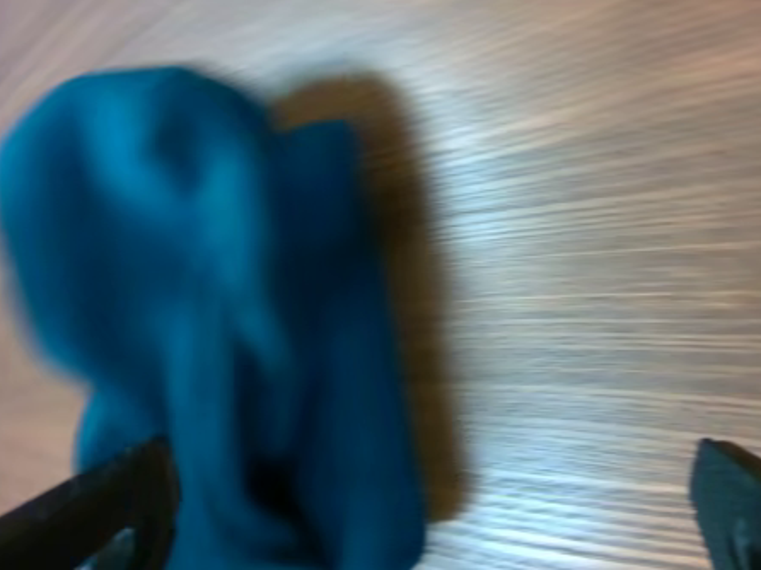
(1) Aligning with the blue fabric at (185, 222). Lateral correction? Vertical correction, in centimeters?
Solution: Approximately 9.2 cm left and 0.4 cm up.
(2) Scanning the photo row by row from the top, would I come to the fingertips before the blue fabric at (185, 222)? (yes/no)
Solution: No.
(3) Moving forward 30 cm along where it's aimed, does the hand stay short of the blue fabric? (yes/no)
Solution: no
